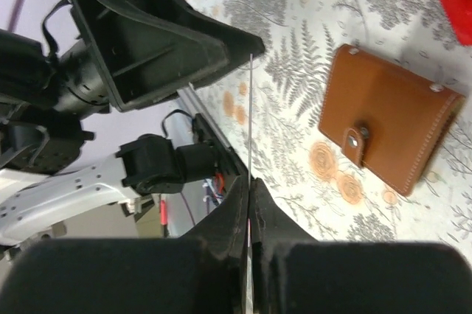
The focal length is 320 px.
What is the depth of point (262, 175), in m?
0.428
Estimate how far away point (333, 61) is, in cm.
26.4
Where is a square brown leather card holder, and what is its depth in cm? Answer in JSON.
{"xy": [389, 112], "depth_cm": 22.5}
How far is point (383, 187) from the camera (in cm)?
25.9
